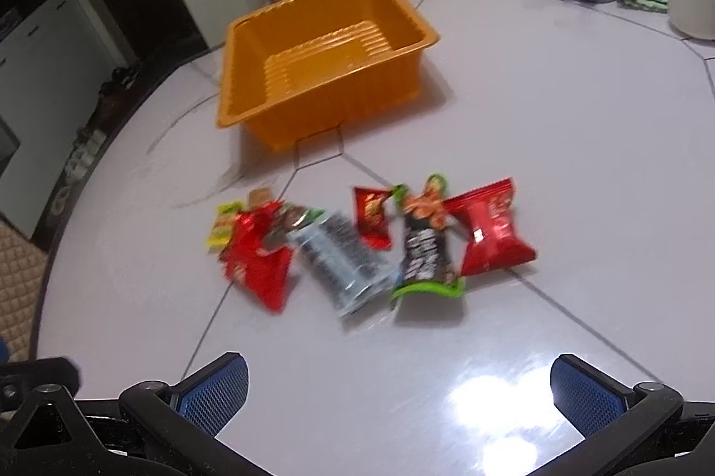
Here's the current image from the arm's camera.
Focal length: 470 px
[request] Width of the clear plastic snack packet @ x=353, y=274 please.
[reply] 0.041 metres
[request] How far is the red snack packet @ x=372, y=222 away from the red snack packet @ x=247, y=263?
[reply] 0.097 metres
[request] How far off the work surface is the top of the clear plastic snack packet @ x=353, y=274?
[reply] 0.026 metres
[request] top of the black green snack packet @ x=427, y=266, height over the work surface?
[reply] 0.032 metres
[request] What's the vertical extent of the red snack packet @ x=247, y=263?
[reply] 0.036 metres
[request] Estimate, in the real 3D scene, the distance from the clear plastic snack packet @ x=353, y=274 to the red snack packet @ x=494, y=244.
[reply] 0.095 metres
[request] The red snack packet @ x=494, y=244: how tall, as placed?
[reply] 0.032 metres
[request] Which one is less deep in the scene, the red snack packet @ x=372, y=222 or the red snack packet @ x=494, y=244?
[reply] the red snack packet @ x=494, y=244
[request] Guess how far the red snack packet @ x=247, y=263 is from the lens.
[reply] 0.331 metres
